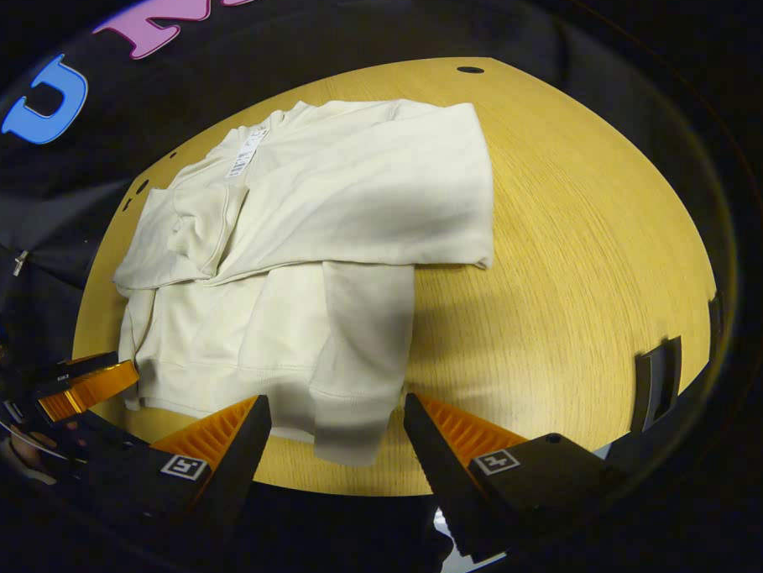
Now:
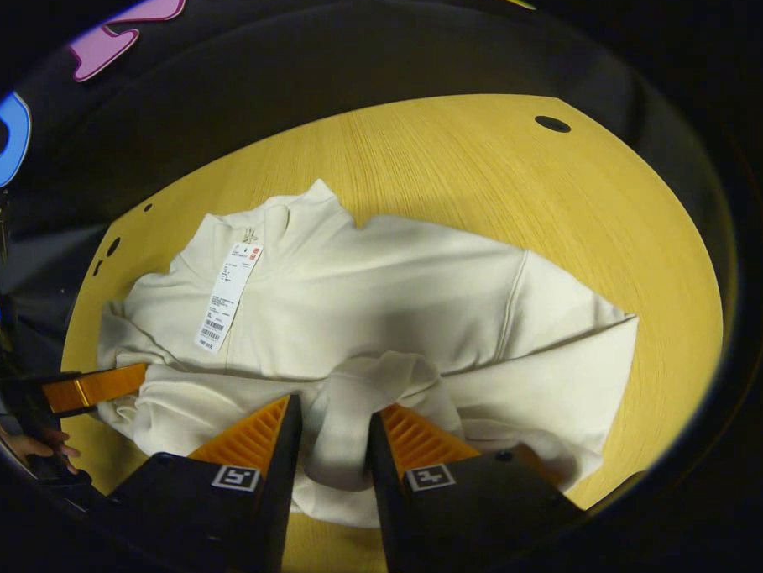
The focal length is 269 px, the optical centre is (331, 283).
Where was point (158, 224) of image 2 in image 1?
[189, 156]
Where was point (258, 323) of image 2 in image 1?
[265, 160]
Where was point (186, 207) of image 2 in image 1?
[212, 141]
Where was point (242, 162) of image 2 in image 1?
[251, 113]
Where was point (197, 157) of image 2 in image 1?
[218, 113]
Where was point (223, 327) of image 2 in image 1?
[244, 169]
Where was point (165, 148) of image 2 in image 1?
[196, 106]
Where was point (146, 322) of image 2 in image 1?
[186, 191]
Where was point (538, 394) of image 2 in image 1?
[404, 136]
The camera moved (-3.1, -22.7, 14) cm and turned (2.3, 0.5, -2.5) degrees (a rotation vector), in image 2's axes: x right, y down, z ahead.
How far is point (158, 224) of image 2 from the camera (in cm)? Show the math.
Match in image 1: (189, 156)
Lens distortion: too large to triangulate
Depth ≈ 39.4 cm
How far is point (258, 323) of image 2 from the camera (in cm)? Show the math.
Match in image 1: (265, 160)
Lens distortion: too large to triangulate
Depth ≈ 21.1 cm
